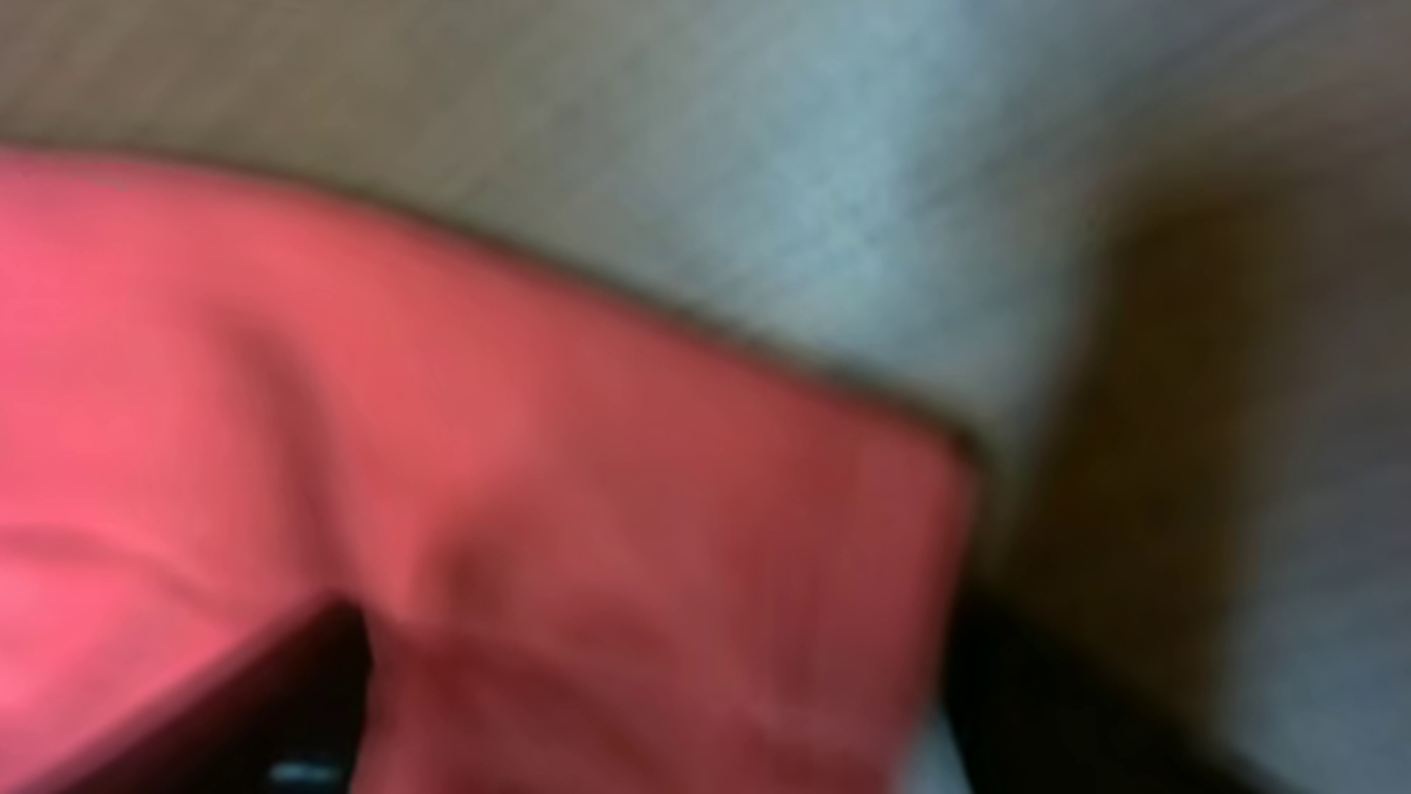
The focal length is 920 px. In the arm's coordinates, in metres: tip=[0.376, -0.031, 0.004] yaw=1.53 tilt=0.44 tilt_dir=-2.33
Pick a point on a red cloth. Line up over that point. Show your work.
Red cloth: at (176, 404)
Where the gripper would land: (689, 595)
Gap right in the image ≈ -0.076 m
Gap up in the image ≈ 0.016 m
Image right, in the arm's axes = (cos(yaw), sin(yaw)) = (cos(1.53), sin(1.53)) = (0.041, 0.999)
Image up, in the arm's axes = (-sin(yaw), cos(yaw)) = (-0.999, 0.041)
Move = gap right × image right + gap up × image up = -0.076 × (0.041, 0.999) + 0.016 × (-0.999, 0.041) = (-0.019, -0.075) m
New position = tip + move = (0.376, -0.031) + (-0.019, -0.075) = (0.357, -0.106) m
Distance to move = √((-0.019)² + (-0.075)²) = 0.077 m
Lined up already (within 0.02 m)? 0.077 ≥ 0.02, so no
